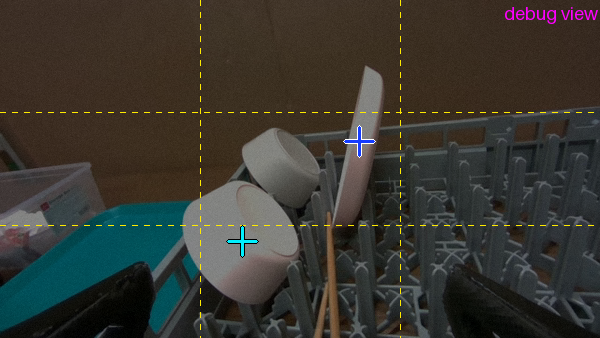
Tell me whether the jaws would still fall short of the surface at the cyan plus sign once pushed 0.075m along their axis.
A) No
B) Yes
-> B
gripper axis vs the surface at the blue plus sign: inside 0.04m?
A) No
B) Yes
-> A
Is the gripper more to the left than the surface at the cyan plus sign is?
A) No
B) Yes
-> A
